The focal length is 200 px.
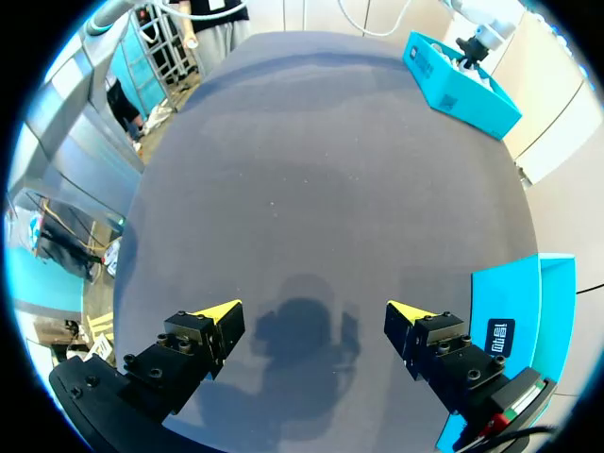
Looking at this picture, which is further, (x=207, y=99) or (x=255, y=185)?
(x=207, y=99)

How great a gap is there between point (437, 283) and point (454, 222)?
11.3cm

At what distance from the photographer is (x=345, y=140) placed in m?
0.318

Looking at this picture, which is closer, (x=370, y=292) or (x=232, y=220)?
(x=370, y=292)

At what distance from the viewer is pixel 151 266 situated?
0.240 metres

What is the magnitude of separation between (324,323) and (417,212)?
21.3 centimetres

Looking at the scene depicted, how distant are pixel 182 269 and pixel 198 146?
0.232 meters

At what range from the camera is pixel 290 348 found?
22.0cm

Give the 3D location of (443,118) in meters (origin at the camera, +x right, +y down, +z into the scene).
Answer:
(0.325, -0.289, 0.366)

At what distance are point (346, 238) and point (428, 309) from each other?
16.1cm

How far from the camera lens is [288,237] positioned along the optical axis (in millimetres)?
264

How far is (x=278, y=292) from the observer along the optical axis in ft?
0.794

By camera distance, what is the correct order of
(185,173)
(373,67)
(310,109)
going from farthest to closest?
1. (373,67)
2. (310,109)
3. (185,173)

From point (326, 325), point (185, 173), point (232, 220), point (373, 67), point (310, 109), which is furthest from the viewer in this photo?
point (373, 67)

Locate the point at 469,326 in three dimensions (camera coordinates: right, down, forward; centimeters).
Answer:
(25.4, 15.4, 22.5)

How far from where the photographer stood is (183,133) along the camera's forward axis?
32.4cm

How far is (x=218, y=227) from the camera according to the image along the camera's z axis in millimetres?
265

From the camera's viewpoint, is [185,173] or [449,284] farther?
[185,173]

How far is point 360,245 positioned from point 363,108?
295 mm

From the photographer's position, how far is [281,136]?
0.317m

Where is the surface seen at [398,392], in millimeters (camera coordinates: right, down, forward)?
(121, 232, 199)

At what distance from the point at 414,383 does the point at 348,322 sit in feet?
0.505

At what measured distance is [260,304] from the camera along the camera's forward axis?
236 mm
